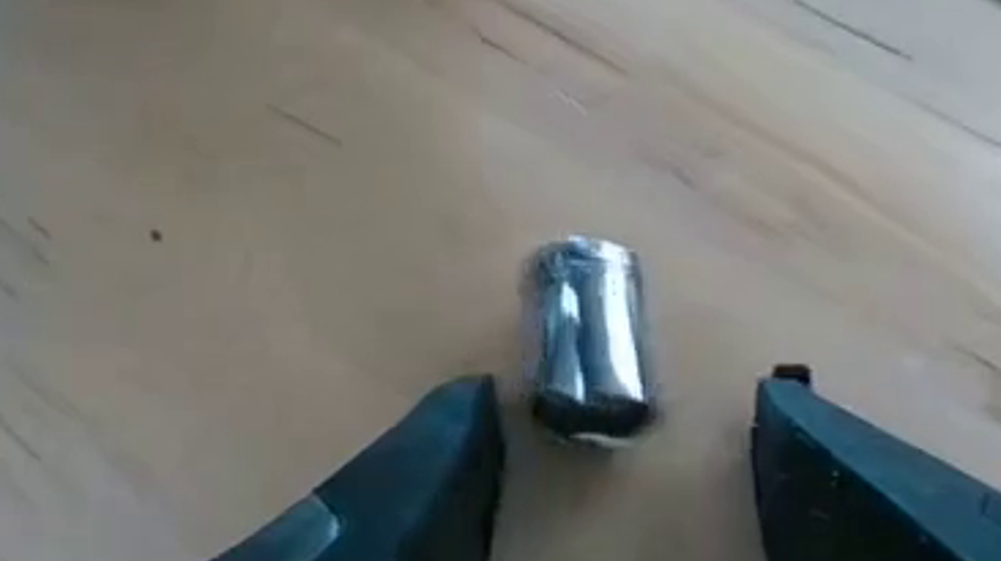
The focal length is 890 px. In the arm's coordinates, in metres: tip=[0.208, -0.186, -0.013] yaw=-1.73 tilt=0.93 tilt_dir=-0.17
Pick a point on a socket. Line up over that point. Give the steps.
Socket: at (583, 340)
Spot straight below the gripper: (626, 414)
Gap right in the picture ≈ -0.005 m
Gap up in the picture ≈ 0.006 m
Picture right, in the arm's axes = (cos(yaw), sin(yaw)) = (cos(-1.73), sin(-1.73)) = (-0.159, -0.987)
Picture up, in the arm's axes = (-sin(yaw), cos(yaw)) = (0.987, -0.159)
Move = gap right * picture right + gap up * picture up = -0.005 * (-0.159, -0.987) + 0.006 * (0.987, -0.159) = (0.007, 0.004) m
Target = tip + move = (0.208, -0.186) + (0.007, 0.004) = (0.215, -0.182) m
Length of the move = sqrt(0.007^2 + 0.004^2) = 0.008 m
Already lined up (within 0.02 m)? 0.008 < 0.02, so yes
